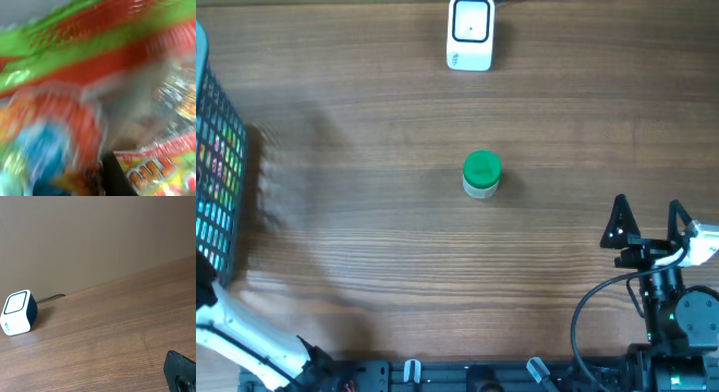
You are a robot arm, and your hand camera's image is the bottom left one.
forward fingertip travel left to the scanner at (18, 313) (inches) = 13.8
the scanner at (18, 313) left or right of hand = left
